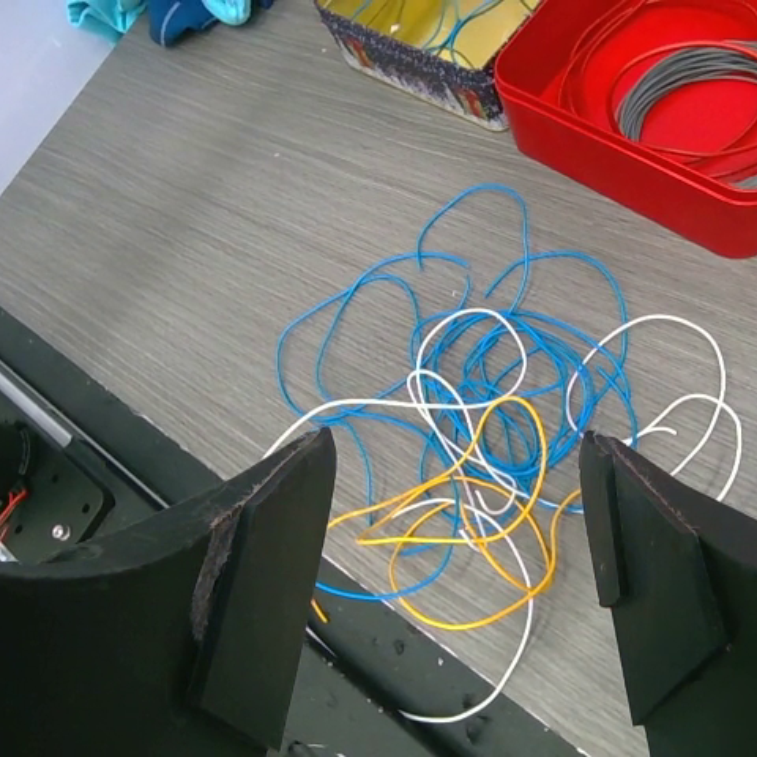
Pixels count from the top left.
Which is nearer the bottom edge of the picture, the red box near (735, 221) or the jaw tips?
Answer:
the jaw tips
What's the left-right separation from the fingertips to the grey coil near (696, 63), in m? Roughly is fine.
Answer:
right 0.14 meters
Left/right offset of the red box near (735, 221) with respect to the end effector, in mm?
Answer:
right 136 millimeters
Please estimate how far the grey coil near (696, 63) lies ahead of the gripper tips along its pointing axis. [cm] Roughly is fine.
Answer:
~31 centimeters
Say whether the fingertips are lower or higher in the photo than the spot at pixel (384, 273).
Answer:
lower
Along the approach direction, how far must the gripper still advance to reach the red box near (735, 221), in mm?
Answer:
~177 millimeters
